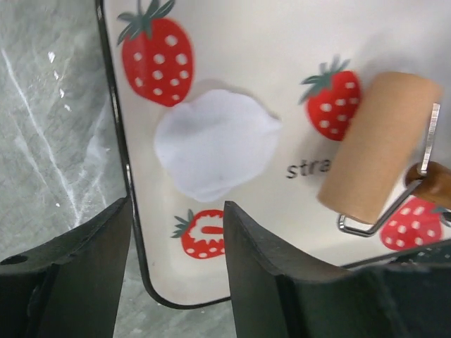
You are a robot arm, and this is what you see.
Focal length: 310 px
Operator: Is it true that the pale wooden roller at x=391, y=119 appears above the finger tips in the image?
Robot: yep
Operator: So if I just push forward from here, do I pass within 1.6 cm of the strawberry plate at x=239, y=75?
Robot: nope
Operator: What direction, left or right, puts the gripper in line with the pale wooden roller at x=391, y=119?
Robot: right
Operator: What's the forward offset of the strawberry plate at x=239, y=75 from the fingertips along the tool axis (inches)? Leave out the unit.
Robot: 4
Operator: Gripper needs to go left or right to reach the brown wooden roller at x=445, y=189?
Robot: right
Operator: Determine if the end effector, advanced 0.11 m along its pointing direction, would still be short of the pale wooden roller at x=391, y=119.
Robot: nope
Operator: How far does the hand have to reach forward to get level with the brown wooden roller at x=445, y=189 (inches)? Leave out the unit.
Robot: 2
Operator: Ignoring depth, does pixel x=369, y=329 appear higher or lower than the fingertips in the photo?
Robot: lower
